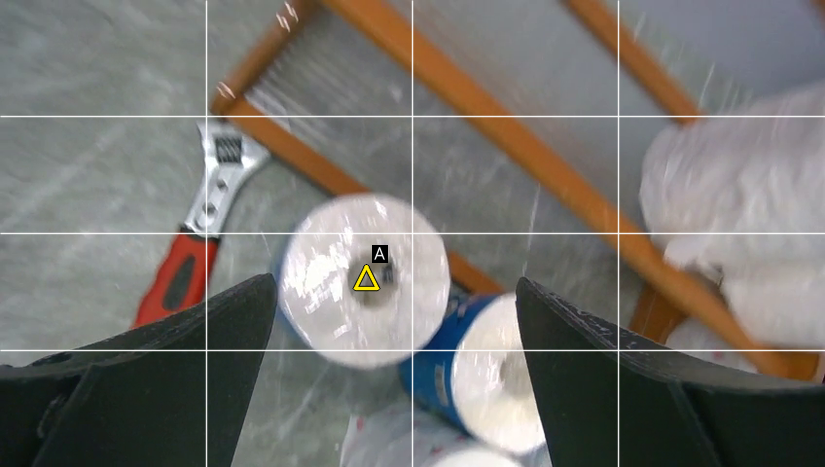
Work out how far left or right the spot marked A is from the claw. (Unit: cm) left 2.2
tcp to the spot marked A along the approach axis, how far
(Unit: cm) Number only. 6.3
